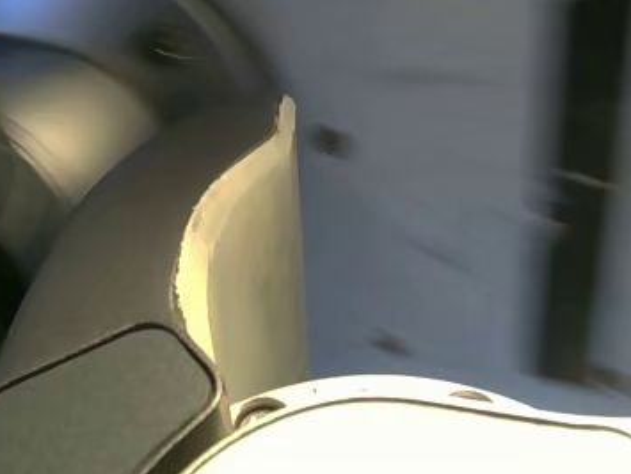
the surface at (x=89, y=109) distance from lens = 158 mm
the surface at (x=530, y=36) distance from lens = 153 mm
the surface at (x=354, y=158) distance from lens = 187 mm
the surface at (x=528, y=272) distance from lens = 189 mm
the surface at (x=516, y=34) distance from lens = 154 mm
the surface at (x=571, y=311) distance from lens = 192 mm
